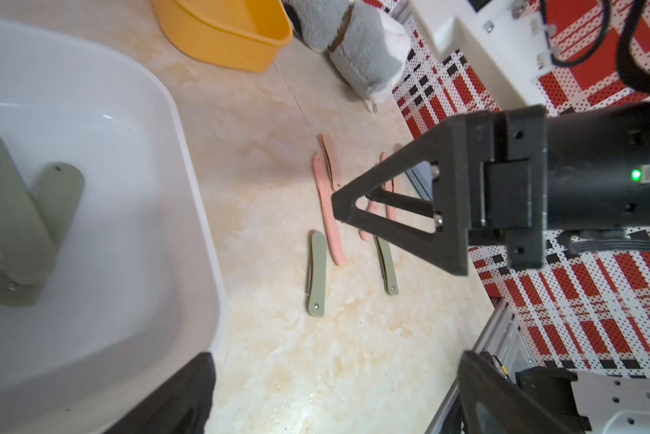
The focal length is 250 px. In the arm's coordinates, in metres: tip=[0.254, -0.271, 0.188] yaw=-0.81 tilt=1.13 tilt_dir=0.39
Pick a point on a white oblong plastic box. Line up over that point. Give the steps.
White oblong plastic box: pixel (70, 358)
Where the gripper would land: (210, 374)
Gap right in the picture ≈ -0.092 m
Gap up in the picture ≈ 0.008 m
Picture right, in the arm's axes = (cos(yaw), sin(yaw)) = (cos(-0.81), sin(-0.81)) = (0.689, -0.724)
Picture up, in the arm's axes = (-sin(yaw), cos(yaw)) = (0.724, 0.689)
Move = gap right × picture right + gap up × picture up = -0.092 × (0.689, -0.724) + 0.008 × (0.724, 0.689) = (-0.058, 0.072) m
New position = tip + move = (0.254, -0.271) + (-0.058, 0.072) = (0.196, -0.199) m
Length of the move = √((-0.058)² + 0.072²) = 0.092 m
Lined up before moving (within 0.02 m)? 0.092 ≥ 0.02, so no
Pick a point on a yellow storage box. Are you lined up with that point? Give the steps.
Yellow storage box: pixel (230, 33)
Where the gripper would land: (210, 374)
Gap right in the picture ≈ -0.070 m (as if seen from straight overhead; perspective puts the point's pixel right of the landing spot)
Gap up in the picture ≈ 0.322 m
Picture right, in the arm's axes = (cos(yaw), sin(yaw)) = (cos(-0.81), sin(-0.81)) = (0.689, -0.724)
Picture up, in the arm's axes = (-sin(yaw), cos(yaw)) = (0.724, 0.689)
Move = gap right × picture right + gap up × picture up = -0.070 × (0.689, -0.724) + 0.322 × (0.724, 0.689) = (0.185, 0.273) m
New position = tip + move = (0.254, -0.271) + (0.185, 0.273) = (0.439, 0.002) m
Length of the move = √(0.185² + 0.273²) = 0.330 m
Lined up (within 0.02 m)? 0.330 ≥ 0.02, so no
